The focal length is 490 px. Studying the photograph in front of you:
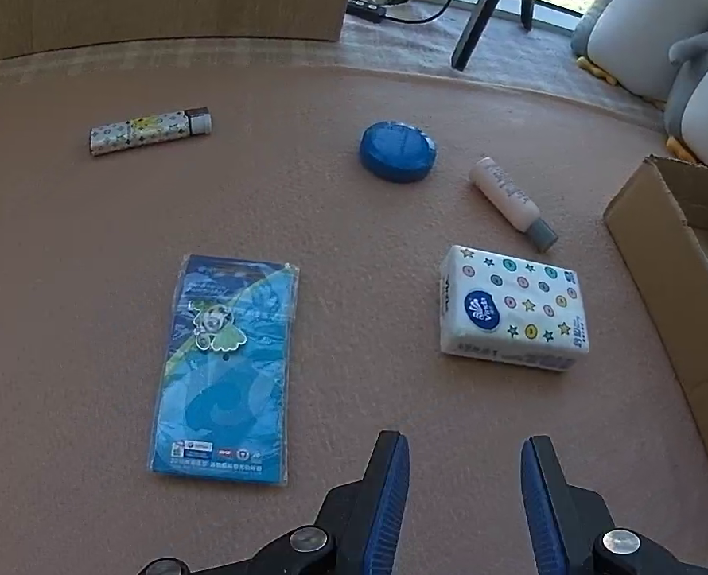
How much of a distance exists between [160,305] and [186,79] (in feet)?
0.654

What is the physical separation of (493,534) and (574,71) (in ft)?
1.656

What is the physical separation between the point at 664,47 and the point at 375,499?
564mm

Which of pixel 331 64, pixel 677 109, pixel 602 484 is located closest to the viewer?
pixel 602 484

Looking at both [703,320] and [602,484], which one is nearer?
[602,484]

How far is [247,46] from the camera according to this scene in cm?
37.7

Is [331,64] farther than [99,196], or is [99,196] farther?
[331,64]

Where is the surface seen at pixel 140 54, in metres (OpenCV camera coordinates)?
(-0.188, -0.192, 0.350)

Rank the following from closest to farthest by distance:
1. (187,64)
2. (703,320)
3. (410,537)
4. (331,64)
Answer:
1. (410,537)
2. (703,320)
3. (187,64)
4. (331,64)

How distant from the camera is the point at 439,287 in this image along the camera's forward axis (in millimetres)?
265

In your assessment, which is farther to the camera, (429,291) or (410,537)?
(429,291)

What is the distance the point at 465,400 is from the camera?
22.9cm

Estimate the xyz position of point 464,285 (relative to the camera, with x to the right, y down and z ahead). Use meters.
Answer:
(0.054, -0.001, 0.233)

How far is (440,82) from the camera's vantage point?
0.393m

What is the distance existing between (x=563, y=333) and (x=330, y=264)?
126mm

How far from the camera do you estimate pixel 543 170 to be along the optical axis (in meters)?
0.348

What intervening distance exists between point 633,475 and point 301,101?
0.327m

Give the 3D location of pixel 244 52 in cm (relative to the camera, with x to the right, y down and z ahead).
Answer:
(-10.0, -19.4, 37.1)

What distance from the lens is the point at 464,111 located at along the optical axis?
1.220 feet

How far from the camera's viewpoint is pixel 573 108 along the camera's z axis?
42.2 centimetres

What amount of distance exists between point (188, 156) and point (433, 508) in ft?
0.800

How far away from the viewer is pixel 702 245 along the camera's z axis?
337mm

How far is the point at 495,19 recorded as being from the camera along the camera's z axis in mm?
520
